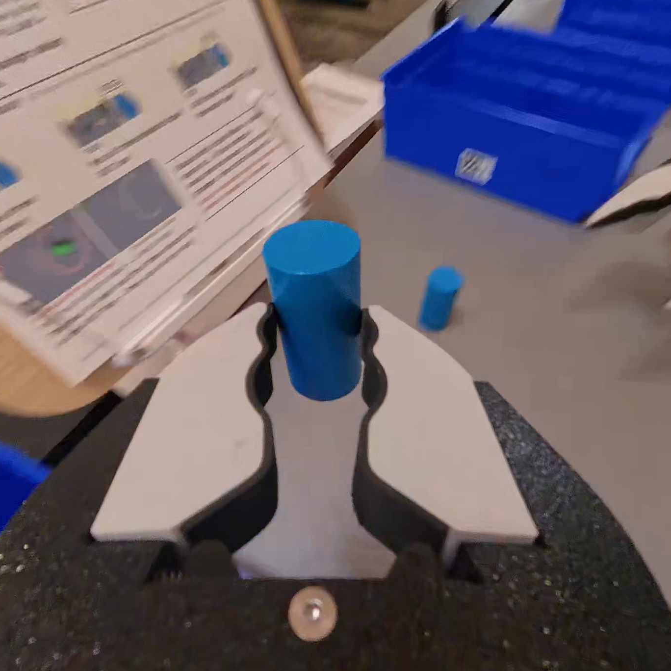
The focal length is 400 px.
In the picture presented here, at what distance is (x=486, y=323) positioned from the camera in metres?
0.406

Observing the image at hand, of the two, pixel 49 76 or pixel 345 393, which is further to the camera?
pixel 49 76

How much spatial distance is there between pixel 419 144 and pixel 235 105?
0.289m

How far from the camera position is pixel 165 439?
0.075 meters

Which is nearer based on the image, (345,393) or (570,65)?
(345,393)

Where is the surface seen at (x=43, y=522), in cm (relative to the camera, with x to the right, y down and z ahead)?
(-4.7, 3.0, 6.0)

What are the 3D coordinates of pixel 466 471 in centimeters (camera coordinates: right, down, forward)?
(2.3, 2.5, 7.2)

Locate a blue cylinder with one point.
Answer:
(311, 279)

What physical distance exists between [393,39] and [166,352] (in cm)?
84.6

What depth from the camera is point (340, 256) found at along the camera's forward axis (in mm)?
115

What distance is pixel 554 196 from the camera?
0.466 metres

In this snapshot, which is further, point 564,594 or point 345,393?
point 345,393

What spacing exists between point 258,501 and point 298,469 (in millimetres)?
267

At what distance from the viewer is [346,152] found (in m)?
0.593

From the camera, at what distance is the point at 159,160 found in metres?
0.275

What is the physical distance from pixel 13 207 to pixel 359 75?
0.711m

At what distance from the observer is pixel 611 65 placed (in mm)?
520

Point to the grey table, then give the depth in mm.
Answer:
[630, 451], 331 mm

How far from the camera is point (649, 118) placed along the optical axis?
1.692 ft
